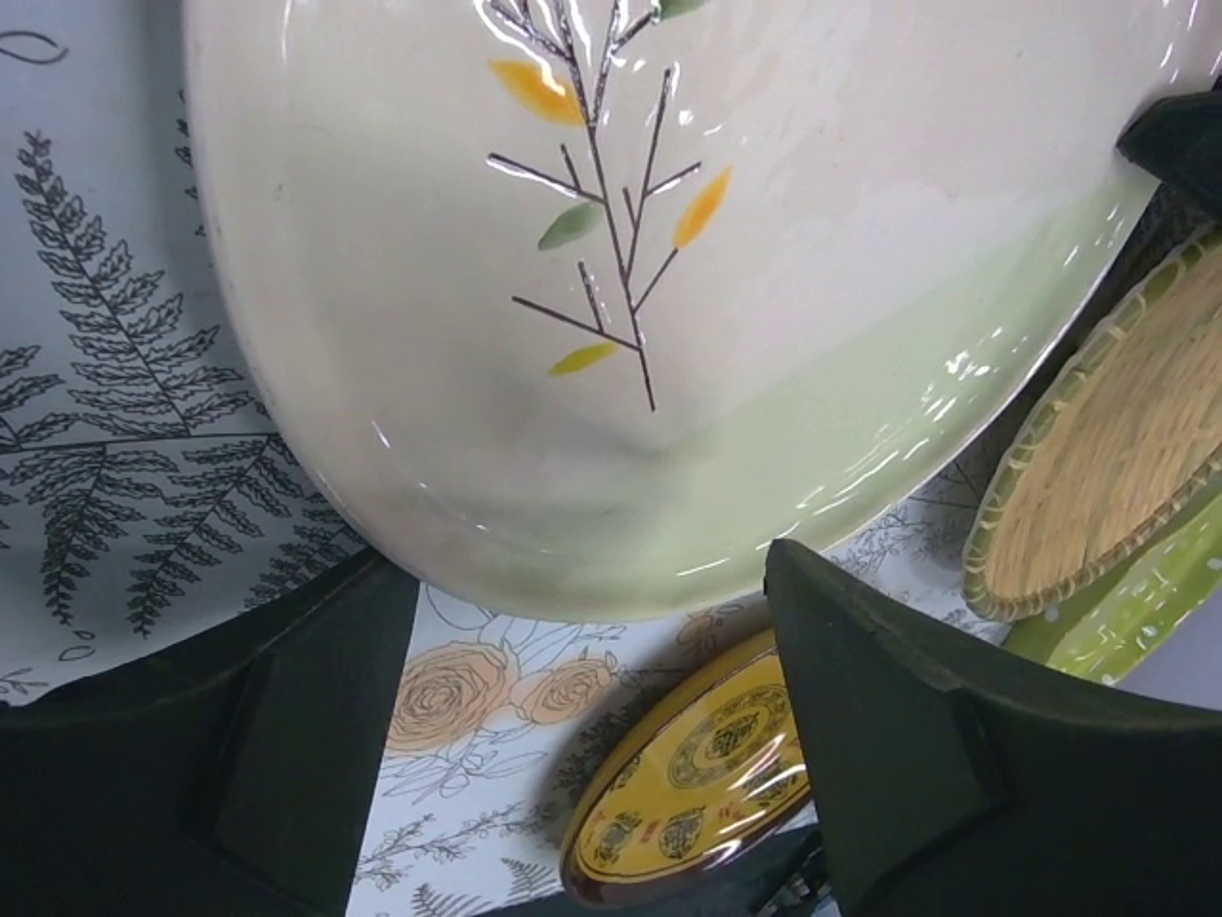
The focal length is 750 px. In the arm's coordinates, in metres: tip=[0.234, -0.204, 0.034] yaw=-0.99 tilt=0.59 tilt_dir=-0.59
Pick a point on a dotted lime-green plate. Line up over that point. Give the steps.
Dotted lime-green plate: pixel (1104, 629)
Spot straight below the gripper: (564, 526)
Offset right in the image ≈ 0.360 m
Offset up in the image ≈ -0.246 m
Image right, in the arm's axes = (cos(yaw), sin(yaw)) = (cos(-0.99), sin(-0.99)) = (0.549, -0.836)
Image up, in the arm's axes = (-sin(yaw), cos(yaw)) = (0.836, 0.549)
Move = offset right · image right + offset up · image up = 0.360 · (0.549, -0.836) + (-0.246) · (0.836, 0.549) = (-0.008, -0.436) m
New position = tip + move = (0.234, -0.204) + (-0.008, -0.436) = (0.226, -0.640) m
Length of the move = √((-0.008)² + (-0.436)²) = 0.436 m
Lined up before moving (within 0.02 m)? 0.436 ≥ 0.02, so no
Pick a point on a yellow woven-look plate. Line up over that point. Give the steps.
Yellow woven-look plate: pixel (1117, 447)
Spot straight below the gripper: (564, 526)
Offset right in the image ≈ 0.238 m
Offset up in the image ≈ -0.064 m (measured parallel to the ground, though from here the point appears above the landing spot)
Image right, in the arm's axes = (cos(yaw), sin(yaw)) = (cos(-0.99), sin(-0.99)) = (0.549, -0.836)
Image up, in the arm's axes = (-sin(yaw), cos(yaw)) = (0.836, 0.549)
Move = offset right · image right + offset up · image up = 0.238 · (0.549, -0.836) + (-0.064) · (0.836, 0.549) = (0.077, -0.234) m
New position = tip + move = (0.234, -0.204) + (0.077, -0.234) = (0.311, -0.438) m
Length of the move = √(0.077² + (-0.234)²) = 0.246 m
Lined up before moving (within 0.02 m)? 0.246 ≥ 0.02, so no
